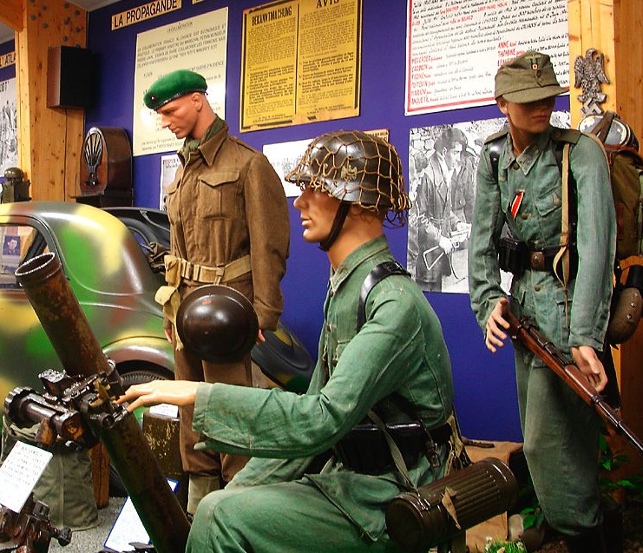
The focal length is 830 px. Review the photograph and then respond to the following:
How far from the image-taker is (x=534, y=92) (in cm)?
268

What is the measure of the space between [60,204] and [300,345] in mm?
1617

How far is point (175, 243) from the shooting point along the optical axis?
3.77 m

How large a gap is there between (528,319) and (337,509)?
120cm

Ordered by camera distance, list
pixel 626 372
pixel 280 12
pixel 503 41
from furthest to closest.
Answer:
pixel 280 12
pixel 503 41
pixel 626 372

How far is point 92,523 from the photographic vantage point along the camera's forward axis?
4.01 meters

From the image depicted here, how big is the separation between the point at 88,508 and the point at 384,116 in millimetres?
2906

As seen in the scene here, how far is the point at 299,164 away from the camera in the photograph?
217 centimetres

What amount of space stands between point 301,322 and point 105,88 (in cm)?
332

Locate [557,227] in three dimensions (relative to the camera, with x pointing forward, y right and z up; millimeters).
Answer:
(2782, 788, 162)

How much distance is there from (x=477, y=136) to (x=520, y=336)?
220cm

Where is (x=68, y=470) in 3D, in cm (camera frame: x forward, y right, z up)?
(395, -120, -92)

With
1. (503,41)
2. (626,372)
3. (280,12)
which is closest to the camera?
(626,372)

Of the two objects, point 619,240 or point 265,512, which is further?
point 619,240

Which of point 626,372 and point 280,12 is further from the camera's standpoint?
point 280,12

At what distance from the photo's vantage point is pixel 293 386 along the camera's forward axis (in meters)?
4.63

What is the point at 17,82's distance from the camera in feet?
25.3

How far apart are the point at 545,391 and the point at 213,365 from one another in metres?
1.29

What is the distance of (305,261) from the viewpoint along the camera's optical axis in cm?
581

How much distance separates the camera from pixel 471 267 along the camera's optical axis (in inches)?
121

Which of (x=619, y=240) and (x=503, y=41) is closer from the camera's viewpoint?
(x=619, y=240)

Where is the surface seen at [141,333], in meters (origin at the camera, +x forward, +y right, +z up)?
(4.39, -0.94, -0.30)

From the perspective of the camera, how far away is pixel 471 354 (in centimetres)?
481
